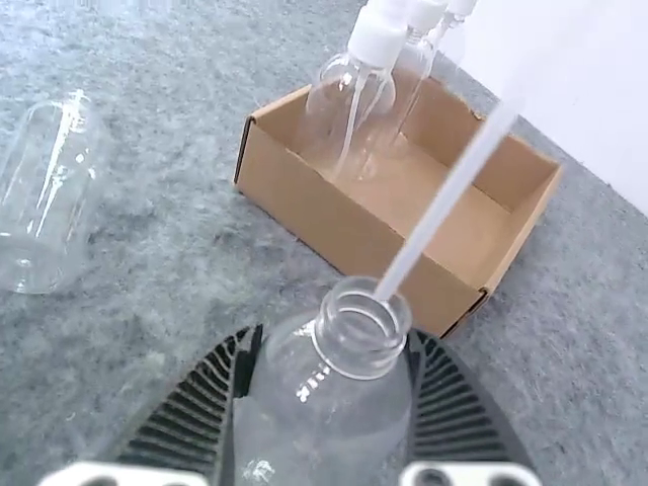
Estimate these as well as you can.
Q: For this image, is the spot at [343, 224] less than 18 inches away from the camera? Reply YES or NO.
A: YES
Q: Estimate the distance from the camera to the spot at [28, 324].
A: 7.8 inches
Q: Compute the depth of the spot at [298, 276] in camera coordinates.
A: 9.7 inches
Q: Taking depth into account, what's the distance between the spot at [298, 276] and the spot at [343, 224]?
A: 1.5 inches
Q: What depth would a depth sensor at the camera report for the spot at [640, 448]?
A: 9.3 inches
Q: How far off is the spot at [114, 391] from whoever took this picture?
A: 7.4 inches
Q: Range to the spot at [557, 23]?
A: 16.1 inches
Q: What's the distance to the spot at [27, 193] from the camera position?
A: 9.4 inches
